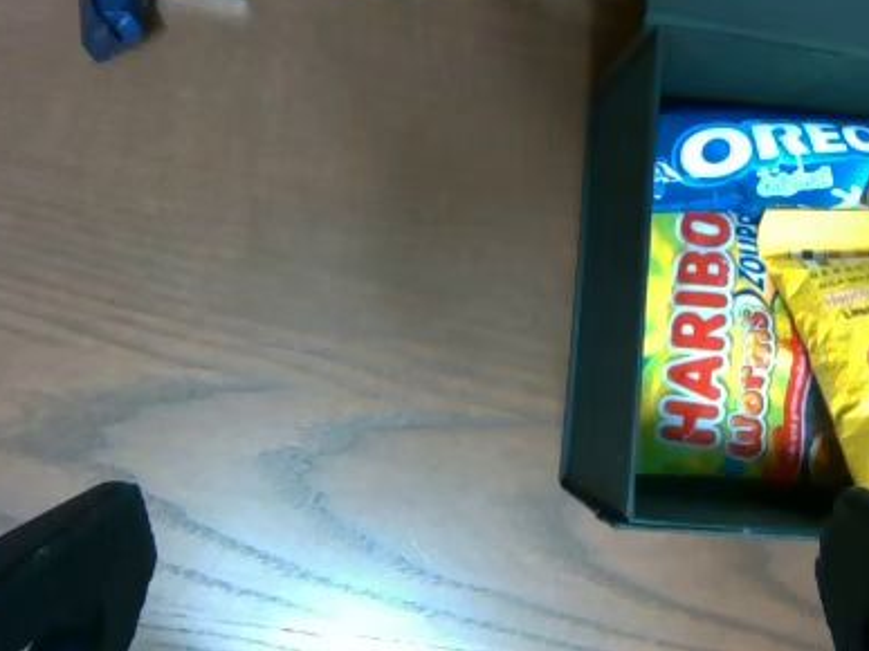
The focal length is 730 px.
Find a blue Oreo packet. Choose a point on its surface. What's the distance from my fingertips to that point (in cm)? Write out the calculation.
Where the fingertips would meet: at (472, 526), depth ≈ 9.5 cm
Blue Oreo packet: at (746, 162), depth ≈ 30.2 cm
Ahead = object depth - fingertip depth = 30.2 - 9.5 = 20.7 cm
Right of the fingertips ≈ 11.2 cm
Down from the fingertips ≈ -7.8 cm
Distance = √(ahead² + right² + down²) = √(20.7² + 11.2² + (-7.8)²) = 24.8 cm
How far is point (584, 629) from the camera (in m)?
0.32
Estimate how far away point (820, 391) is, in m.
0.32
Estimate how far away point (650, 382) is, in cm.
32.1
